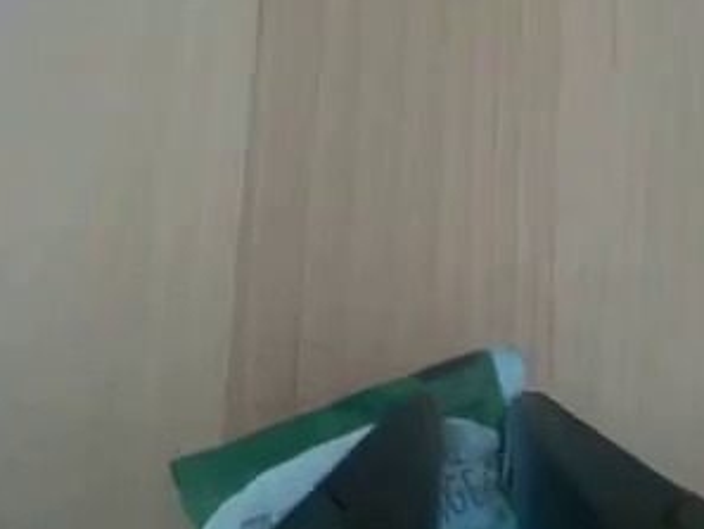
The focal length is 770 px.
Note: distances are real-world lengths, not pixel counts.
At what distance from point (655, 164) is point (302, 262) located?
4.8 centimetres

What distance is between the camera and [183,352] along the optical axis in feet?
0.335

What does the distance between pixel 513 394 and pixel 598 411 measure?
12 millimetres

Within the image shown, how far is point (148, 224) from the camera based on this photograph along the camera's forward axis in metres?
0.103

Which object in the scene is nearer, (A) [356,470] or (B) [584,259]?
(A) [356,470]

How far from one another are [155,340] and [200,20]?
0.043 meters

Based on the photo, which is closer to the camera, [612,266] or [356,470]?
[356,470]

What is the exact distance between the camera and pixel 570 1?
4.02 inches

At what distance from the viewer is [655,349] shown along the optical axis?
95 mm

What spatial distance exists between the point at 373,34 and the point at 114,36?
3.5 cm

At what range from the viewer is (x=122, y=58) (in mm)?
106

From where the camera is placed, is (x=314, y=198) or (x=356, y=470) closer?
(x=356, y=470)

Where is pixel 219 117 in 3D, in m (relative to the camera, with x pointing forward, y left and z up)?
(0.104, 0.017, 0.019)

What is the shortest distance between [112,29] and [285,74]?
0.024 m

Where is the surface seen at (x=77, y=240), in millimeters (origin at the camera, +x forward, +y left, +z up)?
(104, 36, 3)

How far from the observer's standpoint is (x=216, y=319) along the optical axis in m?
0.103

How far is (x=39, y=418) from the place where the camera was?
0.332ft

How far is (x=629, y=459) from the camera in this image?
0.076 m

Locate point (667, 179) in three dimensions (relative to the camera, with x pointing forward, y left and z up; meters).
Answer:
(0.098, -0.041, 0.011)

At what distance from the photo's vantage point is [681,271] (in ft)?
0.314

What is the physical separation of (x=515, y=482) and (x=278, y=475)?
29mm
